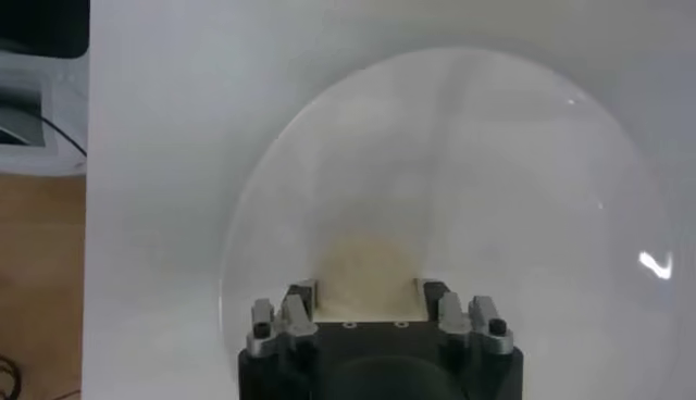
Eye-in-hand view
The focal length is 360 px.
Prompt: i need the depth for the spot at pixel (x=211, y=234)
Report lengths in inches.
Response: 9.1 in.

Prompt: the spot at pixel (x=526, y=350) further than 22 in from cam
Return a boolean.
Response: False

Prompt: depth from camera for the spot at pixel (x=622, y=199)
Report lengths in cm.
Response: 26.1 cm.

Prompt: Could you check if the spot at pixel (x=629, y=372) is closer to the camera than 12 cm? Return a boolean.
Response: False

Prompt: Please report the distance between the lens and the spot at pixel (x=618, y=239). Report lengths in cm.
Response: 26.4 cm.

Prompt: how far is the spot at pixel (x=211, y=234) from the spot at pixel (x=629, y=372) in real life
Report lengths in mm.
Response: 324 mm.

